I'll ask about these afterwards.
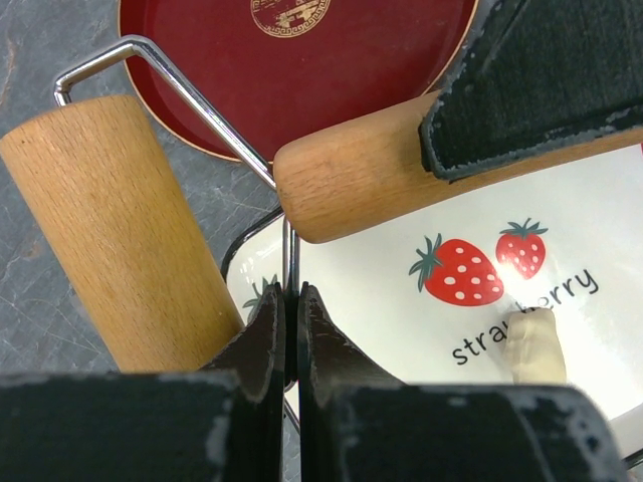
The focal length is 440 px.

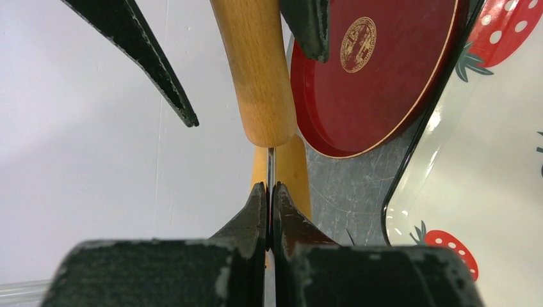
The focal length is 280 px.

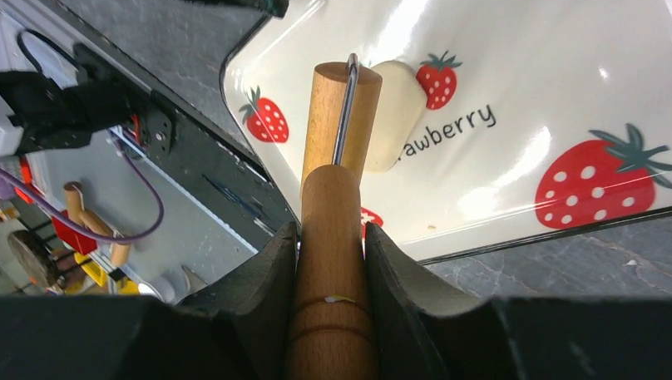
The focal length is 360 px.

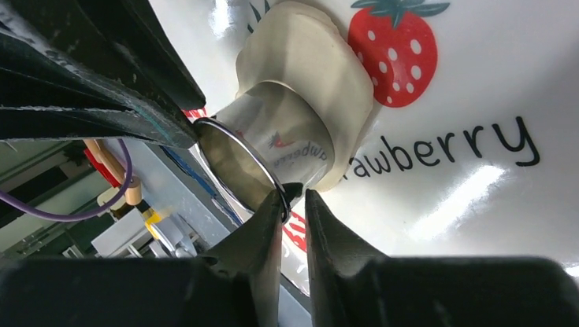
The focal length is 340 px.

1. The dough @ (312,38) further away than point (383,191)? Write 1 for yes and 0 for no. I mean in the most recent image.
0
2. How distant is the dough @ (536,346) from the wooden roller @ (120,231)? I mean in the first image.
Around 25.9 cm.
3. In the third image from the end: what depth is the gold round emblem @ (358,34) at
Around 36.3 cm.
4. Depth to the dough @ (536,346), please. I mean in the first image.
Around 27.7 cm.
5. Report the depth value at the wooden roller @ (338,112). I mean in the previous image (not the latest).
Around 20.0 cm.
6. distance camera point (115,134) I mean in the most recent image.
Around 14.1 cm.
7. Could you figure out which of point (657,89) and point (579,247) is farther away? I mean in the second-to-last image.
Point (579,247).
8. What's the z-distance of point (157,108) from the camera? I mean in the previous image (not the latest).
Around 45.5 cm.
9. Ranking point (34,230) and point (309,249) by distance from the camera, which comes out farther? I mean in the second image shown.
Point (34,230).
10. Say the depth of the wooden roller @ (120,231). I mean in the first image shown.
Around 11.0 cm.
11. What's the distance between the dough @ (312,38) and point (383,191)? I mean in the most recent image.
Around 7.4 cm.
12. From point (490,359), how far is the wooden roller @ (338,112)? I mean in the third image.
Around 17.7 cm.
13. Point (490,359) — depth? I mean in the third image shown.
Around 3.4 cm.
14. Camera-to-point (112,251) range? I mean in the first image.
Around 11.0 cm.
